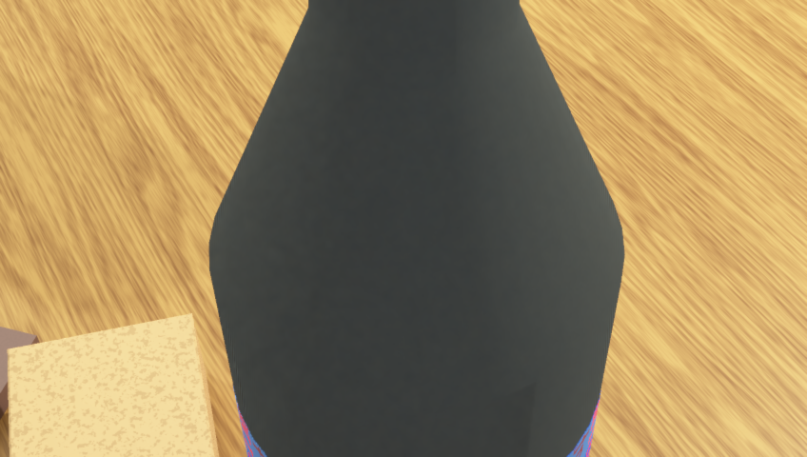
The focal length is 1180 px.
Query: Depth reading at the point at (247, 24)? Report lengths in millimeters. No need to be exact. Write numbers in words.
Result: Five hundred sixty-one millimetres
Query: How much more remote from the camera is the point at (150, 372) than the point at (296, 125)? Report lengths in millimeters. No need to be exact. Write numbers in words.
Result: Two hundred one millimetres
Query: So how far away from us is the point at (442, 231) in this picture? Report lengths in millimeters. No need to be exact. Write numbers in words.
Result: One hundred seventy-nine millimetres
